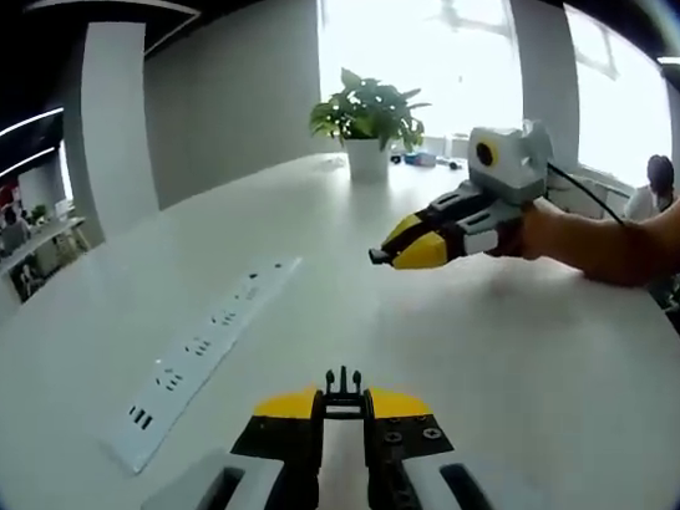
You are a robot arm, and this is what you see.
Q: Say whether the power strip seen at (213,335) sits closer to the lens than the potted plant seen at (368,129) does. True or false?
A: true
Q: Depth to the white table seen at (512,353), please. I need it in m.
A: 0.174
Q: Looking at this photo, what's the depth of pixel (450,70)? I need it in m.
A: 1.631
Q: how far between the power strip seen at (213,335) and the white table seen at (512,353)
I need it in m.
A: 0.263
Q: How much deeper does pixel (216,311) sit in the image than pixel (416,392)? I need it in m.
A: 0.088
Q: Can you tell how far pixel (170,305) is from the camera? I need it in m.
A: 0.255
